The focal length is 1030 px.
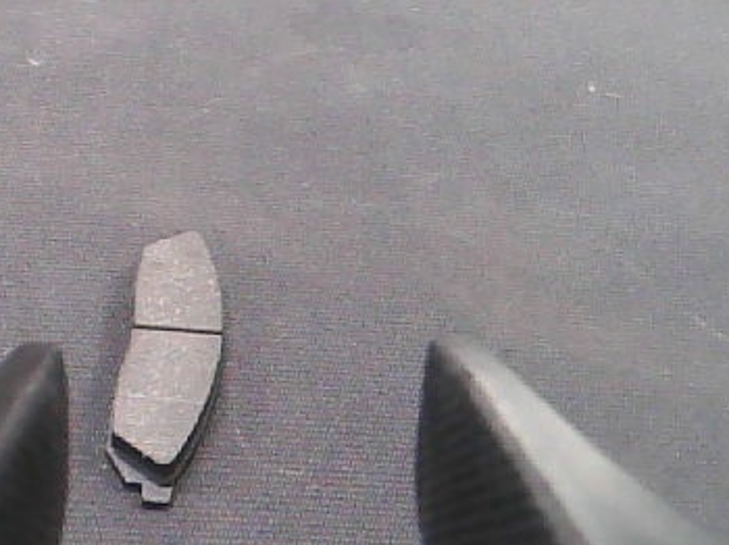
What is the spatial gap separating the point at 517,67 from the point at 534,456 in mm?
456

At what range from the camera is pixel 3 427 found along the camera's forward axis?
0.307 ft

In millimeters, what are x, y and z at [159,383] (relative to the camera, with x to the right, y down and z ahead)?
(-70, 38, 352)

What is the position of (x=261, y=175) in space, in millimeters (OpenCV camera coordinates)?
(-45, -42, 444)

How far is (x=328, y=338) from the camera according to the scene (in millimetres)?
394

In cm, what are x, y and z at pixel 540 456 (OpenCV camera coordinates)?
(1.5, 1.6, 9.4)

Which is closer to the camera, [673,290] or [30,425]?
[30,425]

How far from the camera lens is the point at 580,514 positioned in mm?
85

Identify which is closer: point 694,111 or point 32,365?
point 32,365

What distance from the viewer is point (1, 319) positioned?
1.221 feet

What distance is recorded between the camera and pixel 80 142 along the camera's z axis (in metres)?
0.439

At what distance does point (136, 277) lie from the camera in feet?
1.299

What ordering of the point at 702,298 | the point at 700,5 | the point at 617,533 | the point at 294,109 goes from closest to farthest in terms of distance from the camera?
1. the point at 617,533
2. the point at 702,298
3. the point at 294,109
4. the point at 700,5

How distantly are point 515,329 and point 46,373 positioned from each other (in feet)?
1.039

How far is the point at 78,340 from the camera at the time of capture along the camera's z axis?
372 mm

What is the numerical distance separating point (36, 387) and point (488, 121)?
0.413m

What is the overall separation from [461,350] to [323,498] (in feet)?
0.806

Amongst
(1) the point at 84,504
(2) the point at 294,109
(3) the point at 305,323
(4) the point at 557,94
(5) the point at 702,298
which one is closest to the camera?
(1) the point at 84,504

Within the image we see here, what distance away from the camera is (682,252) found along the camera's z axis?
0.457 meters

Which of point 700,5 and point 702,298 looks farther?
point 700,5

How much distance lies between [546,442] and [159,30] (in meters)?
0.443

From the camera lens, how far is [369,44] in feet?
1.711

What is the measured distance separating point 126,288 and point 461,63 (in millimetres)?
224
